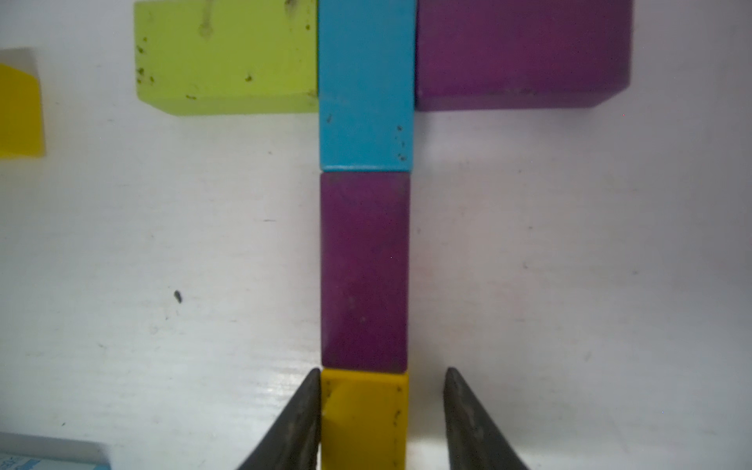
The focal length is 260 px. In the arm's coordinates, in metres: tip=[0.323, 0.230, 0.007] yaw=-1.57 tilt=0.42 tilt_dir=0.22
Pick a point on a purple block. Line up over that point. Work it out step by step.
Purple block: pixel (364, 199)
Spot straight below the gripper: (379, 383)
Gap right in the image ≈ -0.004 m
Gap up in the image ≈ 0.061 m
Image right, in the arm's axes = (cos(yaw), sin(yaw)) = (cos(-1.57), sin(-1.57)) = (0.001, -1.000)
Image up, in the arm's axes = (-sin(yaw), cos(yaw)) = (1.000, 0.001)
Move = gap right * image right + gap up * image up = -0.004 * (0.001, -1.000) + 0.061 * (1.000, 0.001) = (0.061, 0.004) m
Target = tip + move = (0.323, 0.230) + (0.061, 0.004) = (0.384, 0.234) m
Distance to move = sqrt(0.061^2 + 0.004^2) = 0.061 m
Lined up before moving (within 0.02 m)? 0.061 >= 0.02, so no
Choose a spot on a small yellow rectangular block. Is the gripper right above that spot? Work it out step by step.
Small yellow rectangular block: pixel (225, 56)
Spot straight below the gripper: (379, 383)
Gap right in the image ≈ -0.046 m
Gap up in the image ≈ 0.101 m
Image right, in the arm's axes = (cos(yaw), sin(yaw)) = (cos(-1.57), sin(-1.57)) = (0.001, -1.000)
Image up, in the arm's axes = (-sin(yaw), cos(yaw)) = (1.000, 0.001)
Move = gap right * image right + gap up * image up = -0.046 * (0.001, -1.000) + 0.101 * (1.000, 0.001) = (0.101, 0.046) m
Target = tip + move = (0.323, 0.230) + (0.101, 0.046) = (0.424, 0.276) m
Distance to move = sqrt(0.101^2 + 0.046^2) = 0.111 m
Lined up (within 0.02 m)? 0.111 >= 0.02, so no
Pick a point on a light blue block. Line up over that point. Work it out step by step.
Light blue block: pixel (366, 30)
Spot straight below the gripper: (379, 383)
Gap right in the image ≈ -0.003 m
Gap up in the image ≈ 0.107 m
Image right, in the arm's axes = (cos(yaw), sin(yaw)) = (cos(-1.57), sin(-1.57)) = (0.001, -1.000)
Image up, in the arm's axes = (-sin(yaw), cos(yaw)) = (1.000, 0.001)
Move = gap right * image right + gap up * image up = -0.003 * (0.001, -1.000) + 0.107 * (1.000, 0.001) = (0.107, 0.003) m
Target = tip + move = (0.323, 0.230) + (0.107, 0.003) = (0.430, 0.233) m
Distance to move = sqrt(0.107^2 + 0.003^2) = 0.107 m
Lined up before moving (within 0.02 m)? 0.107 >= 0.02, so no
